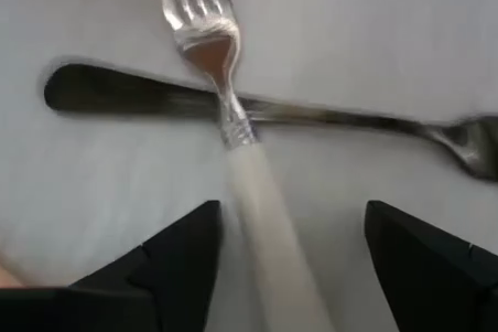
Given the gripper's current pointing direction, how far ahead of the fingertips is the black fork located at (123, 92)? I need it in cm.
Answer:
Approximately 3.0 cm.
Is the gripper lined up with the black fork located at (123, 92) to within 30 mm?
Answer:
no
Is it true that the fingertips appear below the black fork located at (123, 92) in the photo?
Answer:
Yes.
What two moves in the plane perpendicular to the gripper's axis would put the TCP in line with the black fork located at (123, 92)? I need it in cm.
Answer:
Move the gripper 5.8 cm to the left and 3.3 cm up.
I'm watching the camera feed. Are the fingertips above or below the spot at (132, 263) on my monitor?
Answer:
In the photo, the fingertips are above the spot at (132, 263).
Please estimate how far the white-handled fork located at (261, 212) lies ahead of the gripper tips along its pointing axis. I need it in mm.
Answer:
Roughly 7 mm ahead of the tips.
